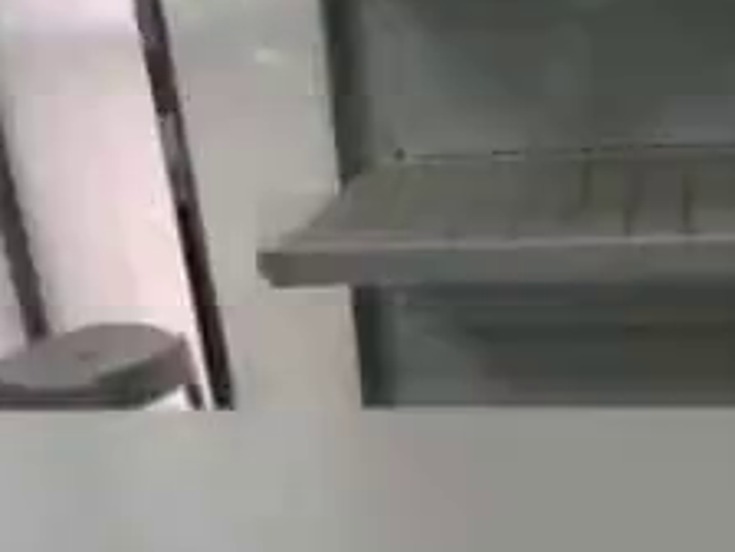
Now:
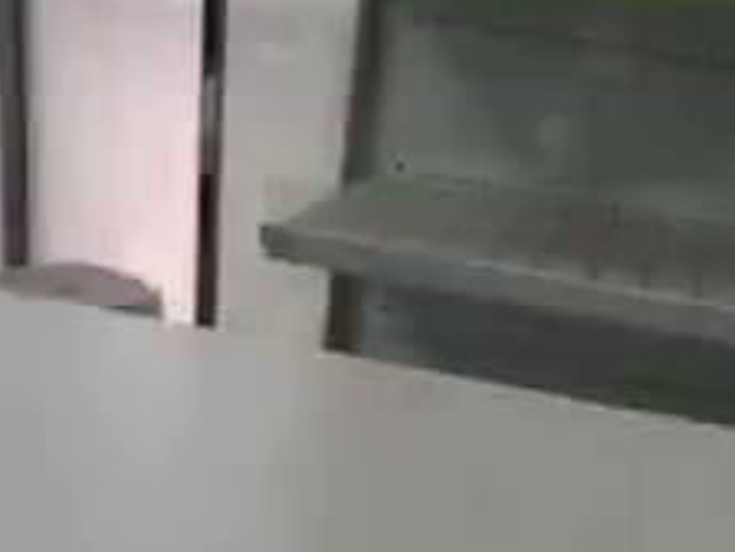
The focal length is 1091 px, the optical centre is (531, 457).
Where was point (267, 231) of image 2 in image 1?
[266, 258]
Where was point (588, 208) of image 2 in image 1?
[610, 155]
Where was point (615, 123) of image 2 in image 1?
[620, 55]
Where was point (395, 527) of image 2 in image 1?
out of view
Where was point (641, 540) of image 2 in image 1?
out of view
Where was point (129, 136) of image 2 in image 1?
[120, 183]
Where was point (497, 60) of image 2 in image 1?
[478, 16]
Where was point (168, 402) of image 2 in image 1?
[136, 521]
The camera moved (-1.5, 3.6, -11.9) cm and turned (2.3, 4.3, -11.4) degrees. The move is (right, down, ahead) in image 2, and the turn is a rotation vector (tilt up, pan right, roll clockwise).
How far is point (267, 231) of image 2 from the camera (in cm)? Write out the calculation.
In image 1: (266, 258)
Lens distortion: small
Without the rotation = (266, 258) rotated by (-2.3, -4.3, 11.4) degrees = (222, 242)
Shift in x = 222 - 267 = -45 px
Pixels from centre = 222 - 531 = -309 px
Depth = (focal length · move right - pixels from centre · move ahead) / shift = (1091 · (-1.5) - (-309) · (-11.9)) / (-45) = (-1636.5 - 3677.1) / (-45) = -5313.6 / (-45) = 118.1 cm
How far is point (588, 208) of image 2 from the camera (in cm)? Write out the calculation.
In image 1: (610, 155)
Lens distortion: small
Without the rotation = (610, 155) rotated by (-2.3, -4.3, 11.4) degrees = (581, 216)
Shift in y = 216 - 208 = 8 px, too small to triangulate
Depth ≈ 144.5 cm
